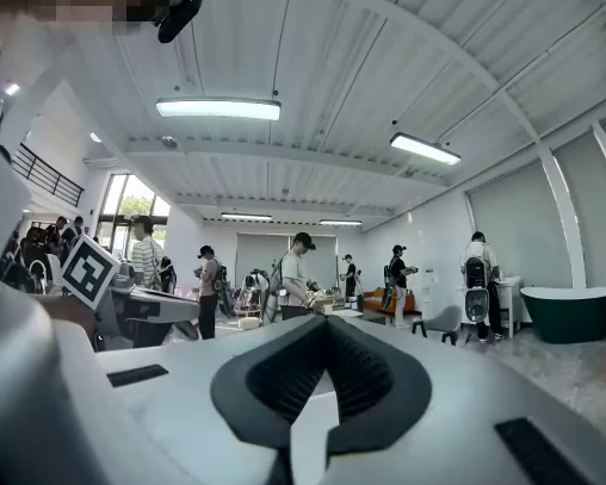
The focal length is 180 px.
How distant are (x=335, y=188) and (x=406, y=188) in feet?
5.202

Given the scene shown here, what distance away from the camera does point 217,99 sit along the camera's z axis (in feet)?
4.147

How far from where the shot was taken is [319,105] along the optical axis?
1684mm

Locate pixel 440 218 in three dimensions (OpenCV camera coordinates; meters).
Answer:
(3.018, -0.497, 3.280)

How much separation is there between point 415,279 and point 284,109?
4573mm

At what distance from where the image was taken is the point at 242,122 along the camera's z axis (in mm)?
1932

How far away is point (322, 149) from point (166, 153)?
7.246 ft

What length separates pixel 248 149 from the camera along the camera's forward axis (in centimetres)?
228.0

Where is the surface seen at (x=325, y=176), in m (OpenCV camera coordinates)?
(0.401, -1.235, 3.238)

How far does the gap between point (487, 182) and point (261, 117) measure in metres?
3.799

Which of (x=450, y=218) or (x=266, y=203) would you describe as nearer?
(x=450, y=218)

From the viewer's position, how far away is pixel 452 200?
295.2 cm

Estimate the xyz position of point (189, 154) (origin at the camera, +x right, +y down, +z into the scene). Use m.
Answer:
(-1.602, -1.183, 2.157)

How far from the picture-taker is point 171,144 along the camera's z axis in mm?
1724

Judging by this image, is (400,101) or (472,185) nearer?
(400,101)

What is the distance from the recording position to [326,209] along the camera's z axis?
4530mm

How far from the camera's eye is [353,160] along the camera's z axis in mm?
2558

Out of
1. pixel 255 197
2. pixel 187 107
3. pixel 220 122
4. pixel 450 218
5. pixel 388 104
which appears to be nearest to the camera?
pixel 187 107

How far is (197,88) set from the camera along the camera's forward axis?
1.398 meters

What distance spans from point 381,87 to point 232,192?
352.5 centimetres

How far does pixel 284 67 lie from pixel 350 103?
792 millimetres

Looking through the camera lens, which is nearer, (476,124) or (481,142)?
(476,124)

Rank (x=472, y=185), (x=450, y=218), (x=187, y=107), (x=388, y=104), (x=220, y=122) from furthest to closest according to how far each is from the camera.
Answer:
(x=450, y=218), (x=472, y=185), (x=220, y=122), (x=388, y=104), (x=187, y=107)
